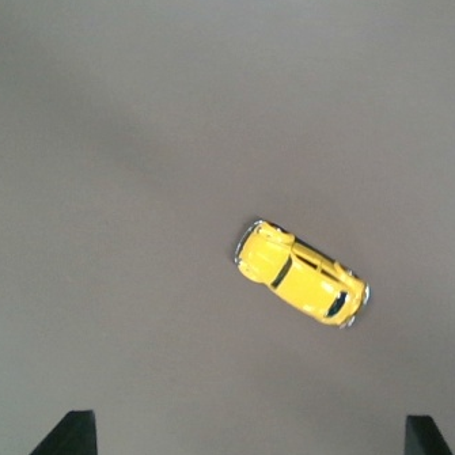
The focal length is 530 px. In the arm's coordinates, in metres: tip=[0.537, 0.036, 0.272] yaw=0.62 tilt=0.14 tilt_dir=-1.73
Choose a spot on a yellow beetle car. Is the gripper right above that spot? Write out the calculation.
Yellow beetle car: at (273, 258)
Spot straight below the gripper: (305, 236)
Gap right in the picture ≈ -0.023 m
Gap up in the picture ≈ -0.012 m
Picture right, in the arm's axes = (cos(yaw), sin(yaw)) = (cos(0.62), sin(0.62)) = (0.814, 0.581)
Picture up, in the arm's axes = (-sin(yaw), cos(yaw)) = (-0.581, 0.814)
Move = gap right * picture right + gap up * picture up = -0.023 * (0.814, 0.581) + (-0.012) * (-0.581, 0.814) = (-0.012, -0.023) m
New position = tip + move = (0.537, 0.036) + (-0.012, -0.023) = (0.525, 0.013) m
Distance to move = sqrt((-0.012)^2 + (-0.023)^2) = 0.026 m
Lined up (within 0.02 m)? 0.026 >= 0.02, so no
